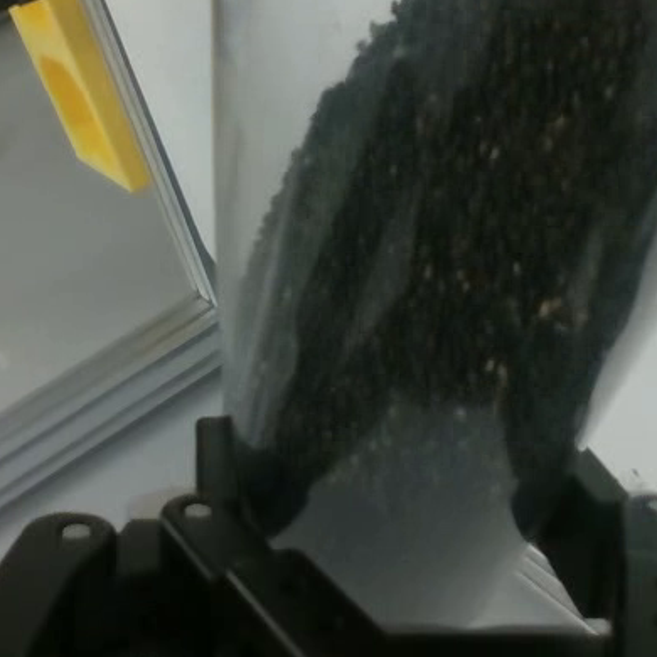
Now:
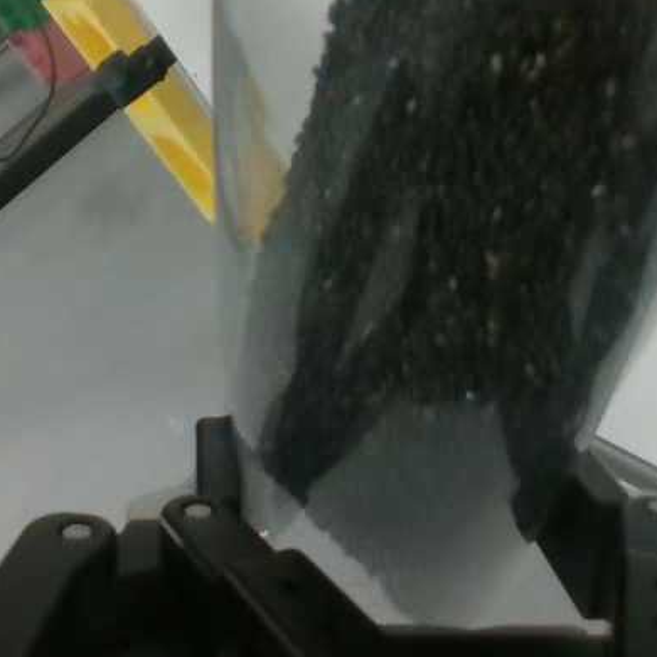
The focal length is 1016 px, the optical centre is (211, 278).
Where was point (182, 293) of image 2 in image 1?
[32, 235]
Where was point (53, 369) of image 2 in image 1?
out of view
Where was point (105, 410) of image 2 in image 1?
out of view
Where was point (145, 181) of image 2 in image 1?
[16, 121]
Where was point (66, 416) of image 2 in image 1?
out of view
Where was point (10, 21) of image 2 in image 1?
out of view
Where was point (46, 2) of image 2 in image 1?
out of view
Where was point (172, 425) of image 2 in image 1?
out of view
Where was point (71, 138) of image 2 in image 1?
out of view
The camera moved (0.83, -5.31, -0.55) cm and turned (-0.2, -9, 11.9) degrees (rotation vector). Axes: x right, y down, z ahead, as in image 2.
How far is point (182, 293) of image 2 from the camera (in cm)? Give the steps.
In image 1: (32, 235)
Lens distortion: small
Without the rotation = (32, 235) rotated by (0.2, 9, -11.9) degrees = (187, 253)
Disparity in y = 253 - 293 = -40 px
Pixels from centre = 253 - 278 = -25 px
Depth = (focal length · move down - pixels from centre · move ahead) / disparity = (1016 · (-5.31) - (-25) · (-0.55)) / (-40) = (-5394.96 - 13.75) / (-40) = -5408.71 / (-40) = 135.2 cm
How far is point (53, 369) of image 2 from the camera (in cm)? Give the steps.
In image 1: out of view, so can't triangulate
Estimated depth ≈ 138.8 cm
